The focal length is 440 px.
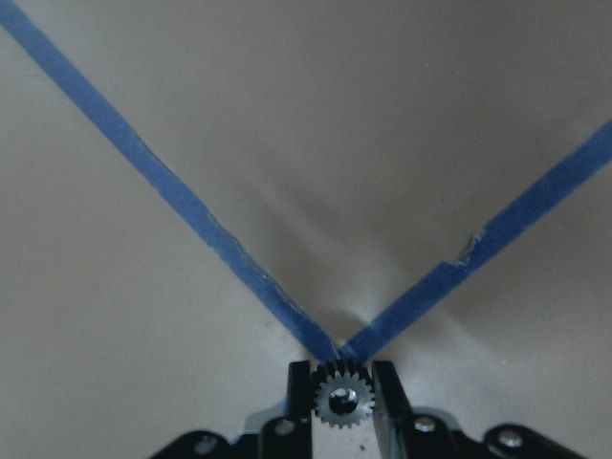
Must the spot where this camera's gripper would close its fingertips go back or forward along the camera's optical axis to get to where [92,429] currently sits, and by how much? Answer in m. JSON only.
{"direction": "forward", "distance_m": 0.028}

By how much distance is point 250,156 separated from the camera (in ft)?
0.514

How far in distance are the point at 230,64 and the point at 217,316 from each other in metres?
0.091

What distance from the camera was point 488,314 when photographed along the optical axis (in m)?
0.152

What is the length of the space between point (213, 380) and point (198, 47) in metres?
0.124

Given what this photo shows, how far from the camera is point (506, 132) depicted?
0.142 m

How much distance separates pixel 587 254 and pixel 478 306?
0.124 ft

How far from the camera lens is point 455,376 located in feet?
0.517

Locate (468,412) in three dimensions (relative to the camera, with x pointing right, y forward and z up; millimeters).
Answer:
(57, 159, -66)

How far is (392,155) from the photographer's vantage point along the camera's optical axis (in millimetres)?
149

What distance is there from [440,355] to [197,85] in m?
0.128

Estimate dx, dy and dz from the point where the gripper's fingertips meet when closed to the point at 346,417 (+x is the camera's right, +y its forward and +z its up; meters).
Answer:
(0.001, -0.012, -0.005)

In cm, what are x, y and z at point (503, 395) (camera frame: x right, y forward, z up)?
(6.9, 15.6, -5.8)

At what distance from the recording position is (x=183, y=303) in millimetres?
171

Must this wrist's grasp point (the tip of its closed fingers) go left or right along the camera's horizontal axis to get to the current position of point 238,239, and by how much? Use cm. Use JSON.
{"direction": "left", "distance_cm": 3.7}

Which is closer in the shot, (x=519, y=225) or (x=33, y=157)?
(x=519, y=225)

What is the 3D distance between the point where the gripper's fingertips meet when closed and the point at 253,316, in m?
0.041

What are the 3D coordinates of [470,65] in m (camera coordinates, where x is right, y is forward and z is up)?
(0.051, 0.140, 0.052)

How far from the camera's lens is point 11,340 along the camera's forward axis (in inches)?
7.38

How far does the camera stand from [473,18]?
138 mm

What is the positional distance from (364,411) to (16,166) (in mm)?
160

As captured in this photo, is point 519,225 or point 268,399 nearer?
point 519,225

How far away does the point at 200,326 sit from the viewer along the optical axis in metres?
0.171

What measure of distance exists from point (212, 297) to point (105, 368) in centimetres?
5.8
